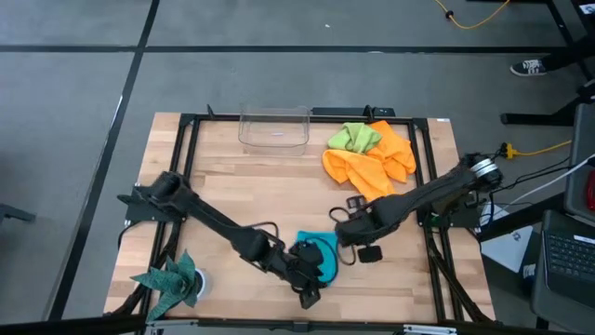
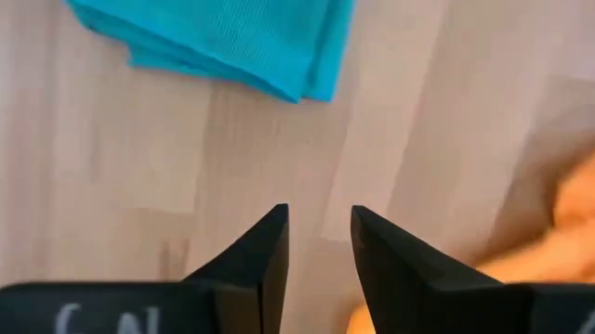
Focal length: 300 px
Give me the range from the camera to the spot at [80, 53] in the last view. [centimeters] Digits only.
18.4
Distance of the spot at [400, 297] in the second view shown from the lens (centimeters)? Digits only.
6.9
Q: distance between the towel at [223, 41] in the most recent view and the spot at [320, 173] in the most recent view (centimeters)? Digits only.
10.6
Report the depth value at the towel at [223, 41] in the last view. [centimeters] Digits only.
17.3
